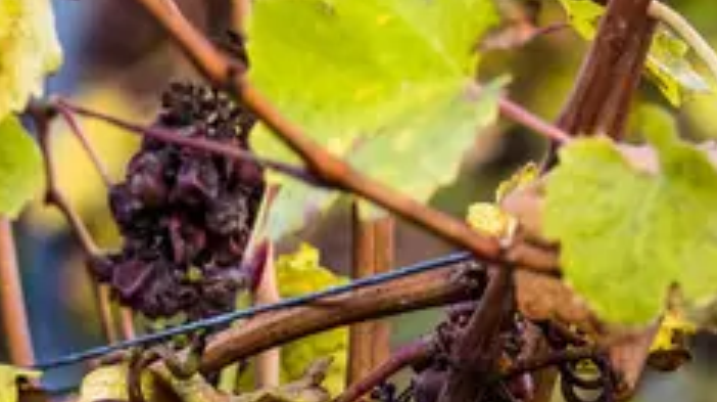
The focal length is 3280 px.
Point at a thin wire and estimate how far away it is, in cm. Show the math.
Pixel: (249, 311)
Edge pixels: (35, 366), (473, 256)
Apparent span = √((473 - 35)² + (366 - 256)²) = 452 px
Physical span ≈ 11.0 cm
Distance from the camera = focal length · physical span / apparent span = 3280 · 11.0 / 452 = 79.8 cm
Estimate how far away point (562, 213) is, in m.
0.661
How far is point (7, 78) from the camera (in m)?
0.935
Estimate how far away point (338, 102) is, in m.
0.691
